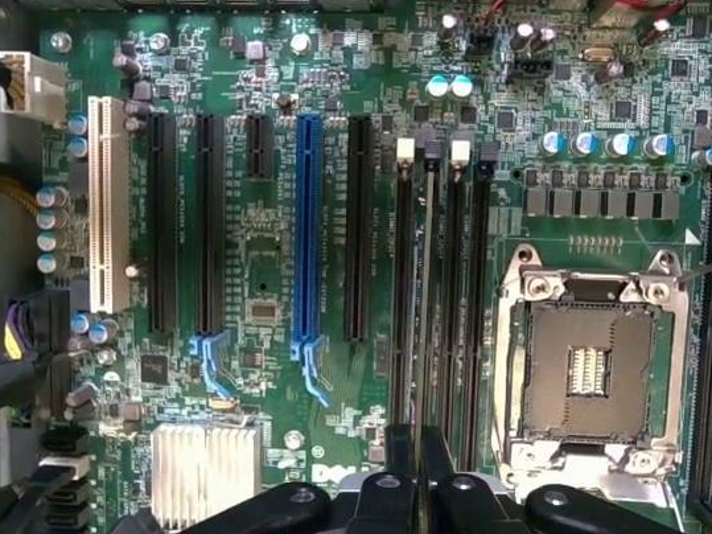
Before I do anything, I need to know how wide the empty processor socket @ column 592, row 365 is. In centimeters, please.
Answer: 4.8
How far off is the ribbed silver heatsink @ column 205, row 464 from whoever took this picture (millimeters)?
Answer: 217
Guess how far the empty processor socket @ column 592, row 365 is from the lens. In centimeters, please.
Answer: 21.4
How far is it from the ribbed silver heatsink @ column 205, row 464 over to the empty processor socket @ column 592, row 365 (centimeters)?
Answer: 16.7
